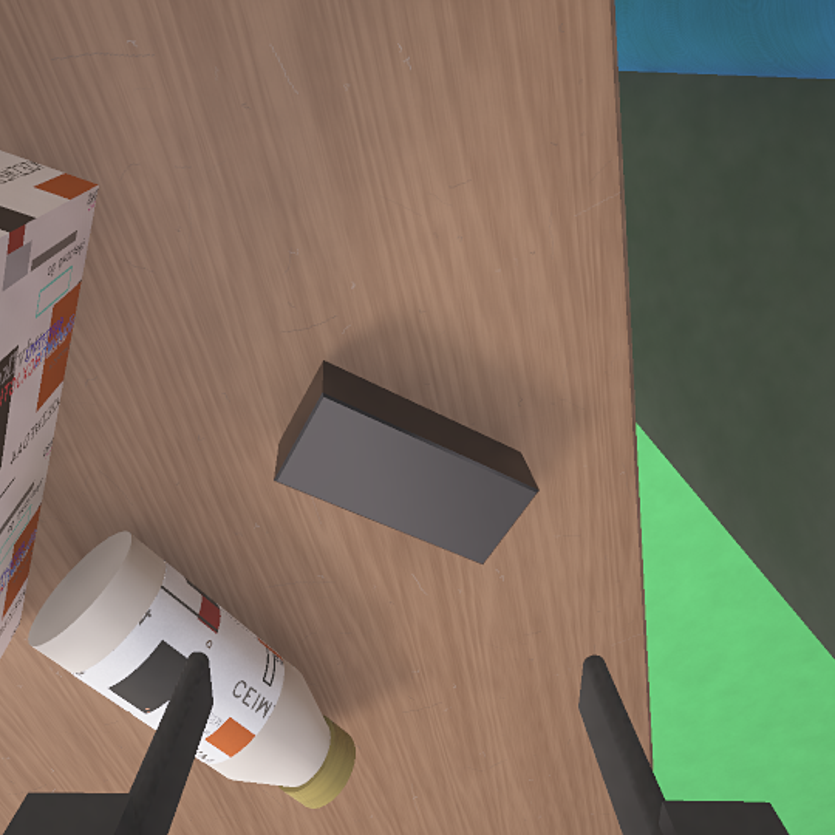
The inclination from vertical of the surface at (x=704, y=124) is 0°.
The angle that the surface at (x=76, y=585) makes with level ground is 90°.
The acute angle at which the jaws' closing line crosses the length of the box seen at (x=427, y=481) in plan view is 29°.
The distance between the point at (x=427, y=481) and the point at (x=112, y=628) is 104 mm.
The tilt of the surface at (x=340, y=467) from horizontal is 0°.
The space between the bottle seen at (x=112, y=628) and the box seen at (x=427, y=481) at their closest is 53 mm.
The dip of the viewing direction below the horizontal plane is 61°.
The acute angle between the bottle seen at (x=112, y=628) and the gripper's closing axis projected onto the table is 53°.
